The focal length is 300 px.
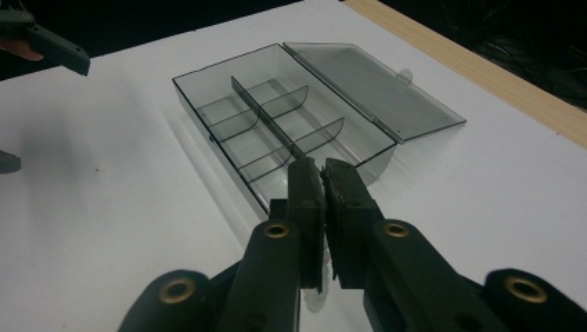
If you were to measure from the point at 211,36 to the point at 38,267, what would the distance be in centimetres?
33.7

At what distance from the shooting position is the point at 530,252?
230 millimetres

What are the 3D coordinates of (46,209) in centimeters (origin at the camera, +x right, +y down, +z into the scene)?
(-20.7, 3.7, 25.0)

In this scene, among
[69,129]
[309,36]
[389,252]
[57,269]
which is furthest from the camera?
[309,36]

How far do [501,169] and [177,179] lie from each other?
300 millimetres

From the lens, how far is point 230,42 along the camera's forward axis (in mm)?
415

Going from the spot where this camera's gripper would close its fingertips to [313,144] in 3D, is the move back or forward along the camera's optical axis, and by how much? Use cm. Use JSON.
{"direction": "forward", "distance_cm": 17.2}

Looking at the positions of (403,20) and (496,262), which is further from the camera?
(403,20)

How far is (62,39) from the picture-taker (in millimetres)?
232

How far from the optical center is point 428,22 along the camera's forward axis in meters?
1.234

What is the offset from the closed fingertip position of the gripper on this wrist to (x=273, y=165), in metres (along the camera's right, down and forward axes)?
(-0.027, -0.007, 0.165)

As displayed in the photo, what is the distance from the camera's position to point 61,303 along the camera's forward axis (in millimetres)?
205

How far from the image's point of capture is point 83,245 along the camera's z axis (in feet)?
0.759

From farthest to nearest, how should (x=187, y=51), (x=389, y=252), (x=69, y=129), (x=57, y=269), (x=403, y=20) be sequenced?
(x=403, y=20), (x=187, y=51), (x=69, y=129), (x=57, y=269), (x=389, y=252)

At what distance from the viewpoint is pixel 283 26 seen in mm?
443

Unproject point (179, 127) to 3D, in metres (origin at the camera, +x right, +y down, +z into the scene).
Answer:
(-0.118, -0.039, 0.311)

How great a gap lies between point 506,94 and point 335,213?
0.377 metres

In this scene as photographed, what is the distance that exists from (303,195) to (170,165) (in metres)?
0.229

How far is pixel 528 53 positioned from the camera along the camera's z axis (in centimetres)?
145.0

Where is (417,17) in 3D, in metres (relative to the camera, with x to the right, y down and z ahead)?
(0.515, -0.615, 1.239)

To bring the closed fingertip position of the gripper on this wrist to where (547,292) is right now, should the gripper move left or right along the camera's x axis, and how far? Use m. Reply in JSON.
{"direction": "right", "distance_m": 0.037}

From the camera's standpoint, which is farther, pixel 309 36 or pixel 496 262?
pixel 309 36

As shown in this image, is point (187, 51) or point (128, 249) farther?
point (187, 51)

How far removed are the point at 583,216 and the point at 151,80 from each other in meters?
0.450

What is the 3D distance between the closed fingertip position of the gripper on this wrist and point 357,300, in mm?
134

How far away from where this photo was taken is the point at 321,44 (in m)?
0.407

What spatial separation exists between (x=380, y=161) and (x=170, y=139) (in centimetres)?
20.3
